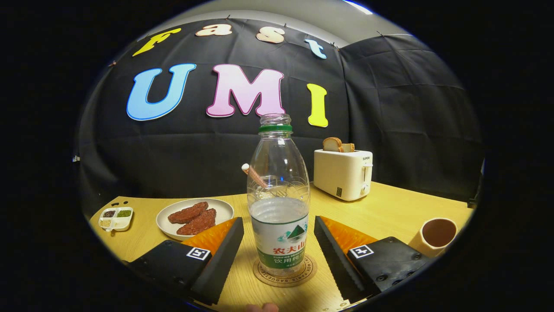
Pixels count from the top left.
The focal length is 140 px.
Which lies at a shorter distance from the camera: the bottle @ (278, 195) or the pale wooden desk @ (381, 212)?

the bottle

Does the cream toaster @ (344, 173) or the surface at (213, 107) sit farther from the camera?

the surface at (213, 107)

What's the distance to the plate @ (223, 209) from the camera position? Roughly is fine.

approx. 329 mm

